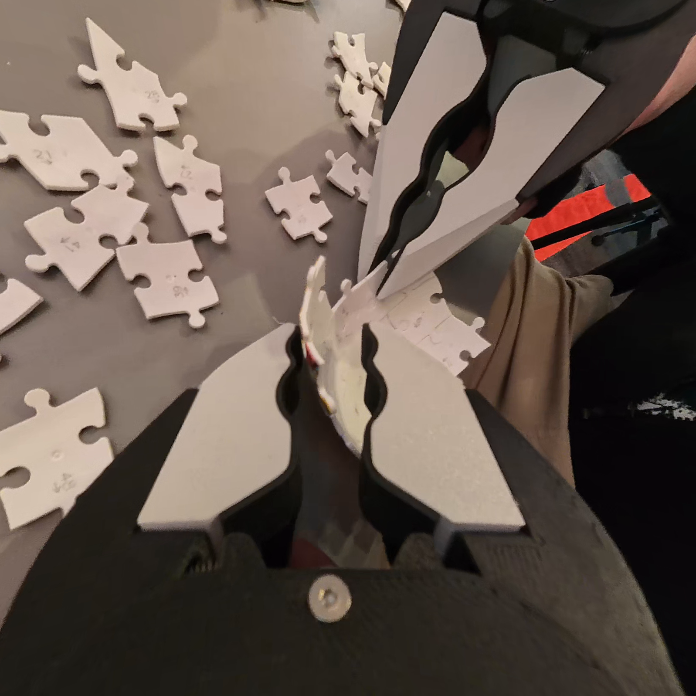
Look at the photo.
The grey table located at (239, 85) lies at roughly 16.7 centimetres from the camera.
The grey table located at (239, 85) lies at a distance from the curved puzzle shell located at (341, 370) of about 14.4 centimetres.
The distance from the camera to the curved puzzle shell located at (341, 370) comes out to 15.2 centimetres.
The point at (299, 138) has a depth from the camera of 18.1 centimetres.
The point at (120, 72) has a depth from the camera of 13.3 centimetres.
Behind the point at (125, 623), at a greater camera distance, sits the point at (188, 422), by 3.6 centimetres.
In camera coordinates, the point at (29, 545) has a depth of 9.2 centimetres.
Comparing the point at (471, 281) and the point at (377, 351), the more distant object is the point at (471, 281).
